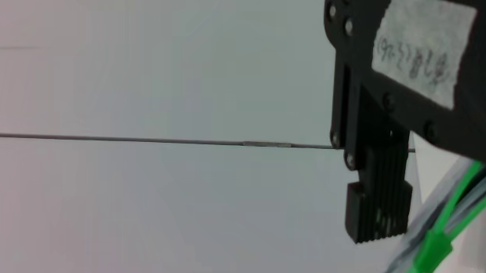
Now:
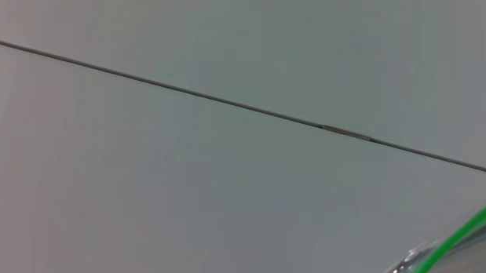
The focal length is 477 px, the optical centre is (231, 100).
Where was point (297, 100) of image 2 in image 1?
[212, 123]
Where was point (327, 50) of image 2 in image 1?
[231, 67]
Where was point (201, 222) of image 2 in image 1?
[139, 272]
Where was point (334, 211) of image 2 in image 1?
[271, 225]
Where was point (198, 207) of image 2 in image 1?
[133, 257]
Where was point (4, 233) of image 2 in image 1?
out of view
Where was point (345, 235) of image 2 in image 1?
[286, 247]
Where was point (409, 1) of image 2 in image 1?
[299, 3]
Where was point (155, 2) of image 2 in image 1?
[44, 53]
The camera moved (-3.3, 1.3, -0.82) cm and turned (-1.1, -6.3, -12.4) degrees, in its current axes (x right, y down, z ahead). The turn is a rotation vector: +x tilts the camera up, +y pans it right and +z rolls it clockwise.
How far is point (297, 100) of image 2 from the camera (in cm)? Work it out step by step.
Match in image 1: (212, 123)
Lens distortion: small
Corrected for the turn = (212, 123) rotated by (1.1, 6.3, 12.4) degrees = (261, 115)
Disparity in x = 261 - 297 = -36 px
Pixels from centre = 261 - 231 = 30 px
Depth = (focal length · move right - pixels from centre · move ahead) / disparity = (477 · (-3.3) - 30 · (-0.82)) / (-36) = (-1574.1 - (-24.6)) / (-36) = -1549.5 / (-36) = 43.0 cm
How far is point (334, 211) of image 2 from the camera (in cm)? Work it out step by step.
Match in image 1: (271, 225)
Lens distortion: small
Corrected for the turn = (271, 225) rotated by (1.1, 6.3, 12.4) degrees = (297, 228)
Disparity in x = 297 - 334 = -37 px
Pixels from centre = 297 - 231 = 66 px
Depth = (focal length · move right - pixels from centre · move ahead) / disparity = (477 · (-3.3) - 66 · (-0.82)) / (-37) = (-1574.1 - (-54.12)) / (-37) = -1519.98 / (-37) = 41.1 cm
